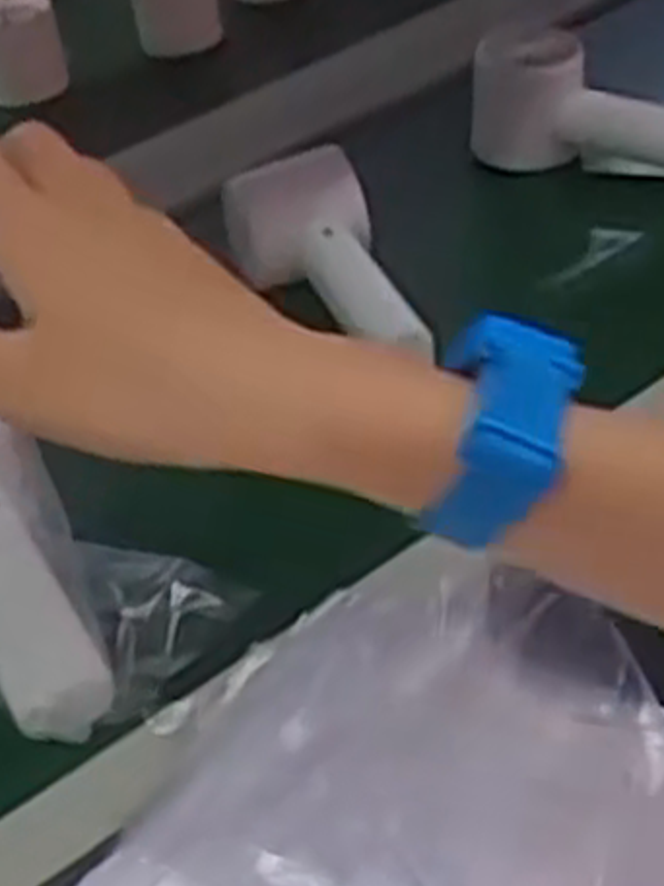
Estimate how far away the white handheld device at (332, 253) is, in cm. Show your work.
Edges: (322, 145), (423, 358)
True size ≈ 10.5 cm
Size in the image = √((423 − 322)² + (358 − 145)²) = 236 px
Focal length ≈ 1490 px
Distance from the camera = focal length × true size / size in the image = 1490 × 10.5 / 236 = 66.3 cm
